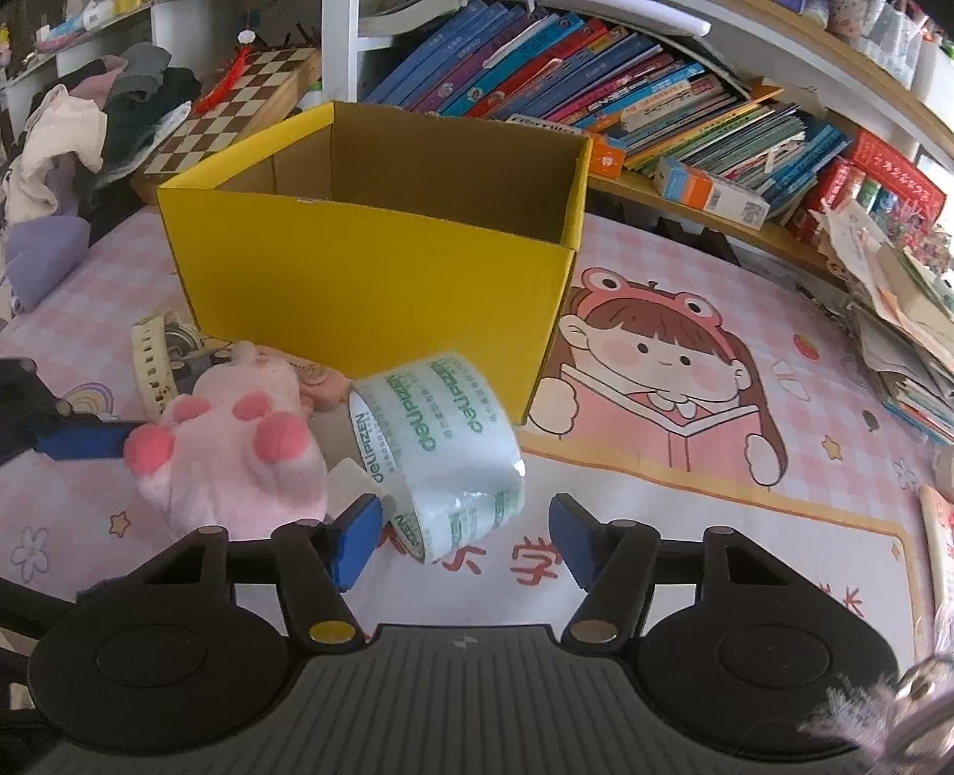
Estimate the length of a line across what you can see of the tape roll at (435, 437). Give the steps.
Actual size: about 7.2 cm
Edge pixels: (402, 366), (477, 539)
Size in pixels = sqrt((477 - 402)^2 + (539 - 366)^2) = 189 px
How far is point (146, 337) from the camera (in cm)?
18.2
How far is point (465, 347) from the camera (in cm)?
22.2
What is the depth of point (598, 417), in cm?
26.9
